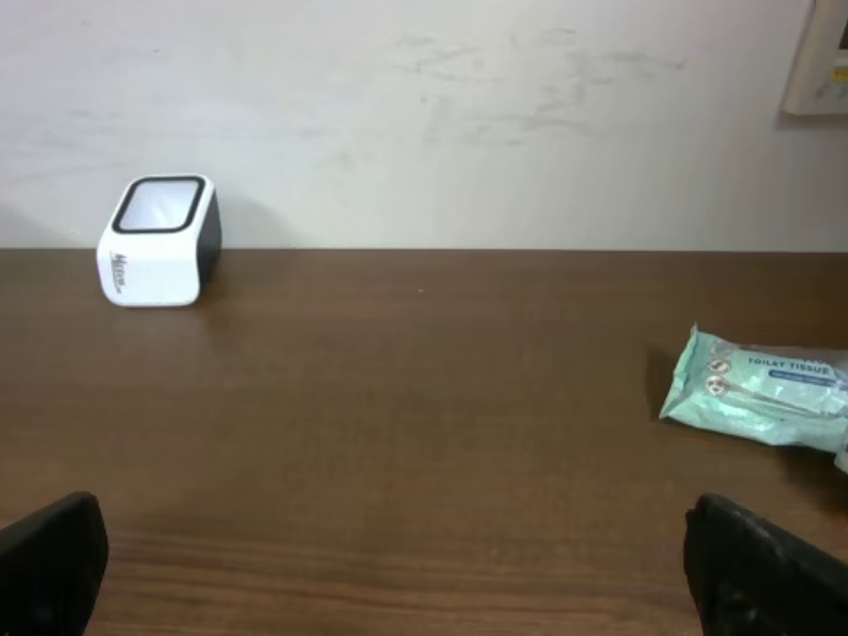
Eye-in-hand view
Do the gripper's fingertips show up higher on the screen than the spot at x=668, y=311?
No.
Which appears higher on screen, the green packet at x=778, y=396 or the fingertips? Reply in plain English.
The green packet at x=778, y=396 is higher in the image.
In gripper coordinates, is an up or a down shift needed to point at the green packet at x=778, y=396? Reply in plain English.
The gripper should go down.
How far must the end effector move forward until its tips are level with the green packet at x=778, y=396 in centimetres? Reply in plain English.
About 21.8 cm.
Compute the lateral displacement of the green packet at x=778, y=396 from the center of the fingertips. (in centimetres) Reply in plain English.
Close to 23.1 cm right.
